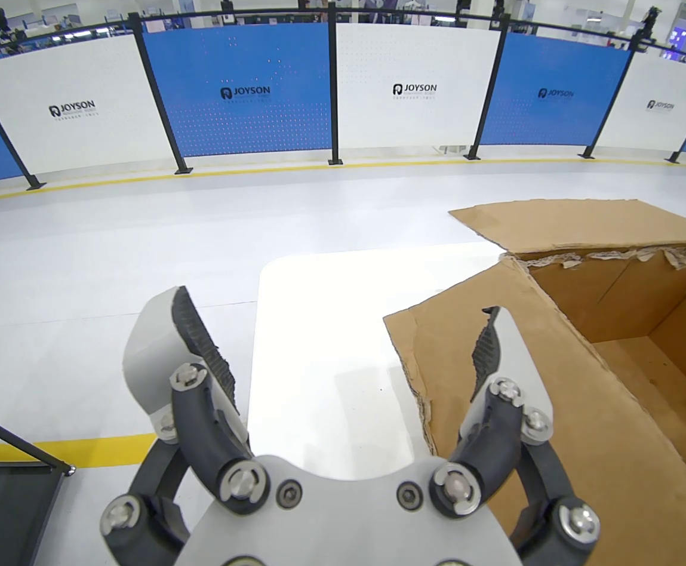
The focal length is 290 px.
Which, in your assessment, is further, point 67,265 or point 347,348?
point 67,265

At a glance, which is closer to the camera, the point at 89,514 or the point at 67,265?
the point at 89,514

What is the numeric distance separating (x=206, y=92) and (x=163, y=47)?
1.315ft

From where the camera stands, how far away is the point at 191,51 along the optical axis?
2.147 meters

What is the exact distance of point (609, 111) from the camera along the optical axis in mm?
2880

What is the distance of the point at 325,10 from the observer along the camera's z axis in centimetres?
214.7

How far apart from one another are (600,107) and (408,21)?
2273 mm

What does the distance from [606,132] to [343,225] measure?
11.169ft

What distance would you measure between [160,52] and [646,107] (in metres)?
4.838

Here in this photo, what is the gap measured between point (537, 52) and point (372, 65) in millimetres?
1547

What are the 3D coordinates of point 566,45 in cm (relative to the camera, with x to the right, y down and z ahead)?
(205.4, -219.1, 246.8)

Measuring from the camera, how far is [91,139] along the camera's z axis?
2.366m

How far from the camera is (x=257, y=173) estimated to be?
2.602 metres

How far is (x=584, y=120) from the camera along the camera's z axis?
2.924 m

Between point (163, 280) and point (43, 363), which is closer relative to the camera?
point (43, 363)

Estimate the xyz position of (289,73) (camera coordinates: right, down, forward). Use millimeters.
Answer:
(-434, -1709, 2351)

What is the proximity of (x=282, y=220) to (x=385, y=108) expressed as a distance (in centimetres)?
154.3

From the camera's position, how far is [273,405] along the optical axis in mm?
302

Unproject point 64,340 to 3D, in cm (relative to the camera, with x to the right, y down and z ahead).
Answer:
(-128.4, 25.8, 124.5)

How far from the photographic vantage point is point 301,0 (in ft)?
15.807

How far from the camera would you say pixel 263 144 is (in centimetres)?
263.3

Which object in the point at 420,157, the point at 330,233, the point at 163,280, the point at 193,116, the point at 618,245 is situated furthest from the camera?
the point at 420,157

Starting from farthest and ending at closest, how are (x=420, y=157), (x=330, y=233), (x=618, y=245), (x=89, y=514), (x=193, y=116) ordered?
(x=420, y=157), (x=193, y=116), (x=330, y=233), (x=89, y=514), (x=618, y=245)
